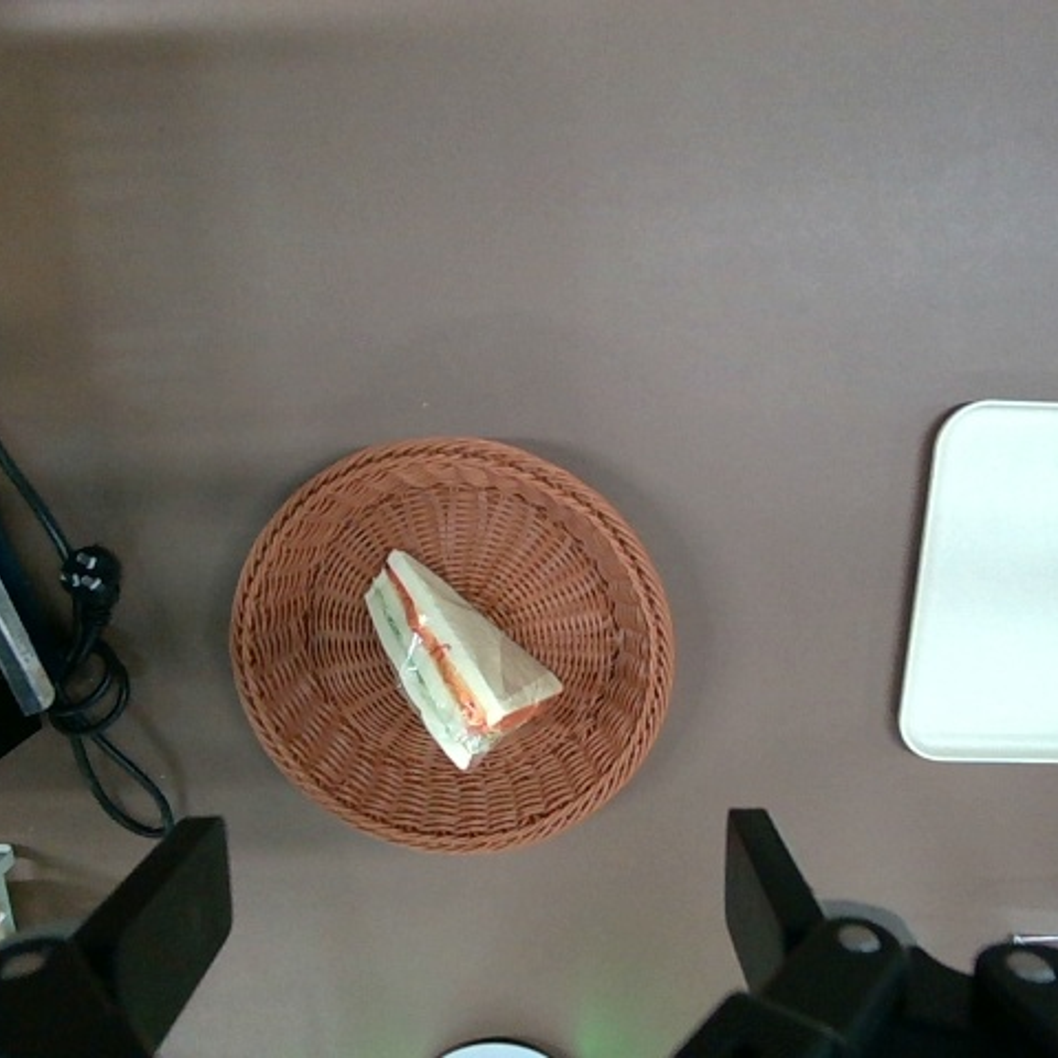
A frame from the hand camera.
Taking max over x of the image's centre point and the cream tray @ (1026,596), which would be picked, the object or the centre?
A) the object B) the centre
A
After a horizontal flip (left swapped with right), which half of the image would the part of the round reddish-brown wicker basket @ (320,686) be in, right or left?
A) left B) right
B
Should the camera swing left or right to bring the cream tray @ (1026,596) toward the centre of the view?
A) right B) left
A
